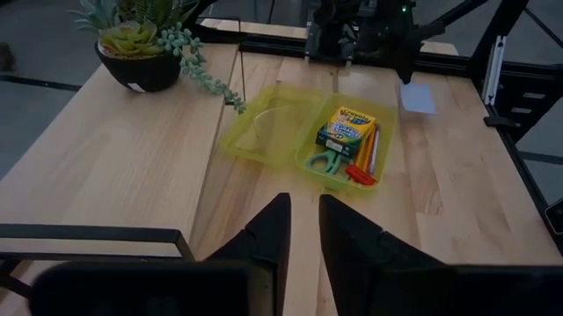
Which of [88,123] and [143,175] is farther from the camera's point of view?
[88,123]

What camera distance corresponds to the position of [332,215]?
86mm

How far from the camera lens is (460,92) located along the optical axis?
2.207ft

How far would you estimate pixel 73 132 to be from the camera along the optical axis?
0.33 metres

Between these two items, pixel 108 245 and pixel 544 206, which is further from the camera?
pixel 544 206

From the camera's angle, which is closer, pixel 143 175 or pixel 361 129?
pixel 143 175

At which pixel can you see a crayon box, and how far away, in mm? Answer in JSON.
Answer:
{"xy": [346, 132], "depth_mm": 506}

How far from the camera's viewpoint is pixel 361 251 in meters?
0.07

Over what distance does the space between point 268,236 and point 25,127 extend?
2.43 metres

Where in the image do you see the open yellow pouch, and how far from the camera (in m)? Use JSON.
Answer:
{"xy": [264, 132], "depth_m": 0.553}

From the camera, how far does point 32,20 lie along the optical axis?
290.8 cm

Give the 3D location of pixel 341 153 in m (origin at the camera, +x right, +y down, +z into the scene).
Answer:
(0.101, -0.013, 0.495)

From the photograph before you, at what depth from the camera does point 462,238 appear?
0.41 meters

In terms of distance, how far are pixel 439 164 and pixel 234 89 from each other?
1.478 ft

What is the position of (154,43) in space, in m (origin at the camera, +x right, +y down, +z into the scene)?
(-0.154, -0.140, 0.338)

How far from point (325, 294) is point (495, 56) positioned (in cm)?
65.6

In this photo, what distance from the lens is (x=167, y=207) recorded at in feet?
0.85

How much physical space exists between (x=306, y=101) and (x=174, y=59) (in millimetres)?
319

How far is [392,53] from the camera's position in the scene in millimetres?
561
